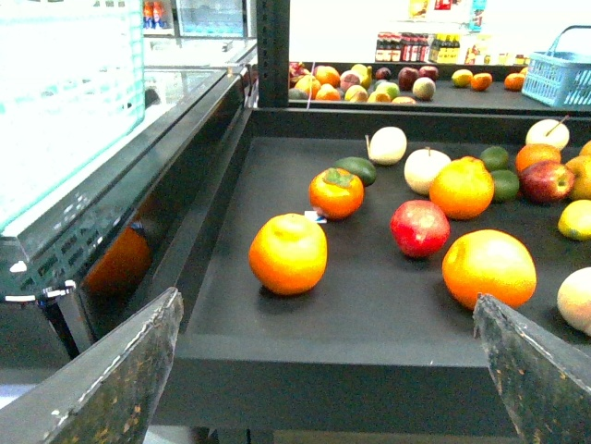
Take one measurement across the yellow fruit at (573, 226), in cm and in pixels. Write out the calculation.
Real size: about 6.3 cm
Edge pixels: (573, 201), (573, 240)
Apparent size = 240 - 201 = 39 px
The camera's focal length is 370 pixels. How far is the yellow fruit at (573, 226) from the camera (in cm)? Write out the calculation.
Depth = focal length * real size / apparent size = 370 * 6.3 / 39 = 59.8 cm
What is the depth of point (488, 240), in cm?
40.5
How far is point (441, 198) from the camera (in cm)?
60.2
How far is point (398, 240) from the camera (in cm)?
51.4
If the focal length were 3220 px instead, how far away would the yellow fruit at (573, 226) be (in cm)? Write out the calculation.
Depth = focal length * real size / apparent size = 3220 * 6.3 / 39 = 520.2 cm
